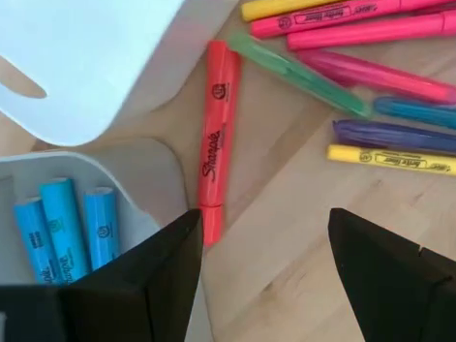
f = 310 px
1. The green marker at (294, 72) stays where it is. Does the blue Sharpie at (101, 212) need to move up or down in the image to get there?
up
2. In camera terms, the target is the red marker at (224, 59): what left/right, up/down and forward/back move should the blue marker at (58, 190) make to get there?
right by 10.7 centimeters, up by 7.1 centimeters, back by 3.3 centimeters
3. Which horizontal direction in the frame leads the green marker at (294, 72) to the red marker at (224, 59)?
left
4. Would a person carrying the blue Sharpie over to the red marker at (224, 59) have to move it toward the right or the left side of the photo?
right
